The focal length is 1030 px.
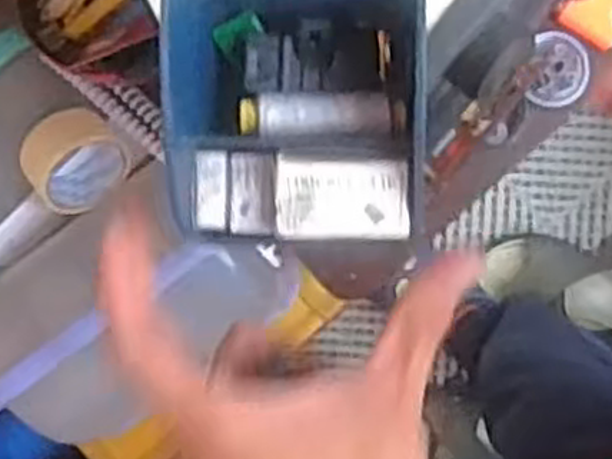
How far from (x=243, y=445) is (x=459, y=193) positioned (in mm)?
549

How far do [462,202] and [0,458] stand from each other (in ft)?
2.332

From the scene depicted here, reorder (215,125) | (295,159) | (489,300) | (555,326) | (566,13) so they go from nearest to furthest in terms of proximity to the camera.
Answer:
(295,159) < (215,125) < (566,13) < (555,326) < (489,300)

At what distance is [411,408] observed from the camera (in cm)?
39.4

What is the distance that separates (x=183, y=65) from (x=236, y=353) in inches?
5.04

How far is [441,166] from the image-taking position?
0.762m

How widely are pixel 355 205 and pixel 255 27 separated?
0.092 metres

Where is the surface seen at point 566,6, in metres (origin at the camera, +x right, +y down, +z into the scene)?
(0.229, -0.195, 0.883)

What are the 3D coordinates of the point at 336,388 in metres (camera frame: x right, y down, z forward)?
(0.012, 0.059, 0.388)

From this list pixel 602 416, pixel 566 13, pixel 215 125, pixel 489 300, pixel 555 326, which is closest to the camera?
pixel 215 125

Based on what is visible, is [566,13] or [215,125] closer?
[215,125]

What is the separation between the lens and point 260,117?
40.0cm

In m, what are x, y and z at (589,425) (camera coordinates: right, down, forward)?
(0.218, 0.151, 0.788)

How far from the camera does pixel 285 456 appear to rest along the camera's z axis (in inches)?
15.05

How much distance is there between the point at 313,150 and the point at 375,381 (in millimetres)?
90

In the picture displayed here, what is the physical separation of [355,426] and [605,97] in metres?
0.153

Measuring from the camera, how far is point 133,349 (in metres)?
0.381

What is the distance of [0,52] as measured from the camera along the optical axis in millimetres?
926

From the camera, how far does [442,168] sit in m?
0.763

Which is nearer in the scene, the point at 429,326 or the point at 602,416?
the point at 429,326

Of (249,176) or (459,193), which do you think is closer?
(249,176)

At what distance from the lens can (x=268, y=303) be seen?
1.102 meters

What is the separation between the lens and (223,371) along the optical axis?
43.2cm
